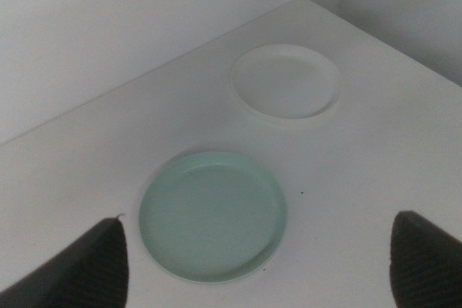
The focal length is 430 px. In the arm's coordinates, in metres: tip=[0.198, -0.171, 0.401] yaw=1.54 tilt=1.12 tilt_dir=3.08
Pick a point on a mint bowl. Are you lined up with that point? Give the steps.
Mint bowl: pixel (213, 214)
Going straight down, the gripper lands: below the picture
Gap right in the picture ≈ -0.030 m
Gap up in the picture ≈ 0.246 m
Picture right, in the arm's axes = (cos(yaw), sin(yaw)) = (cos(1.54), sin(1.54)) = (0.031, 1.000)
Picture up, in the arm's axes = (-sin(yaw), cos(yaw)) = (-1.000, 0.031)
Move = gap right * picture right + gap up * picture up = -0.030 * (0.031, 1.000) + 0.246 * (-1.000, 0.031) = (-0.247, -0.022) m
Target = tip + move = (0.198, -0.171) + (-0.247, -0.022) = (-0.049, -0.193) m
Length of the move = sqrt((-0.247)^2 + (-0.022)^2) = 0.248 m
Lined up (within 0.02 m)? 0.248 >= 0.02, so no
